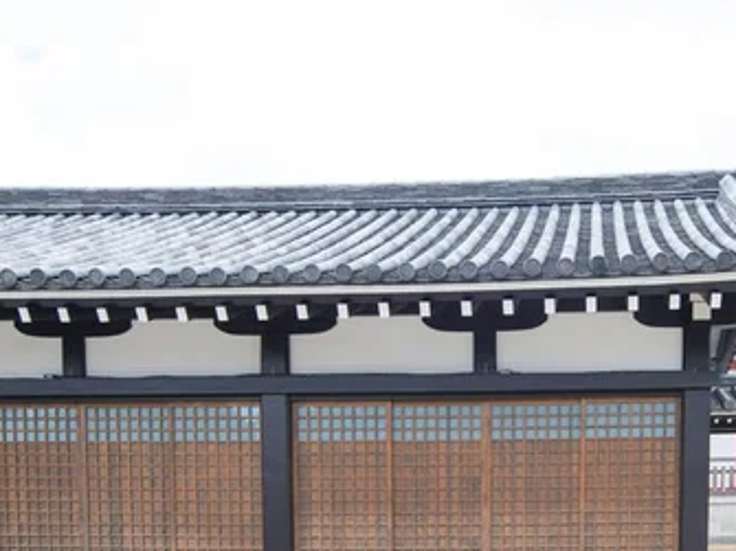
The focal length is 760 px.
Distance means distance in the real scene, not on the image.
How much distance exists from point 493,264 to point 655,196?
175 inches

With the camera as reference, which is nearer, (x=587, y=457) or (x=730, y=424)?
(x=587, y=457)

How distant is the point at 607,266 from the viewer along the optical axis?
6.80 m

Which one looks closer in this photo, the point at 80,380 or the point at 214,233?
the point at 80,380

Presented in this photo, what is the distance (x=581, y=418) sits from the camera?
26.4 feet

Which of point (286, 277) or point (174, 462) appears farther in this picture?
point (174, 462)

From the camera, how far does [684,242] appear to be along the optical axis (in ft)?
26.0

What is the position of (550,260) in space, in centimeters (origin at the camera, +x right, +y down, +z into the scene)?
(176, -15, 716)

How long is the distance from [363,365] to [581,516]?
2889 mm

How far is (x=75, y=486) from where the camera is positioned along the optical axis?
29.1 feet

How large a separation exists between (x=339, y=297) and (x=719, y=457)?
16.3 meters

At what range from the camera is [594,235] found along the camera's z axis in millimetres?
8753

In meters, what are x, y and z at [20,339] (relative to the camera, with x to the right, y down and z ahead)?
(-3.84, 0.72, 8.89)

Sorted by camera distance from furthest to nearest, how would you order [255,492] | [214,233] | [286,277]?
[214,233] → [255,492] → [286,277]

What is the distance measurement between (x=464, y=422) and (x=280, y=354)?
7.04 feet

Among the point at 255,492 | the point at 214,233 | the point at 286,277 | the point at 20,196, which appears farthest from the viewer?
the point at 20,196

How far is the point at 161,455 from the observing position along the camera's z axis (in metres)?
8.71

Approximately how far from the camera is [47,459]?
8.91 meters

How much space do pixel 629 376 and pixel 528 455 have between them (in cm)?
139

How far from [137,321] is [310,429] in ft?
7.28

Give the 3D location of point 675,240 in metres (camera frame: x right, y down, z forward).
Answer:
(3.39, -0.39, 8.04)

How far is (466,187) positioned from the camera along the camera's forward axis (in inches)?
439

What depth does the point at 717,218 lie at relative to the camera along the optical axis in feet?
29.5
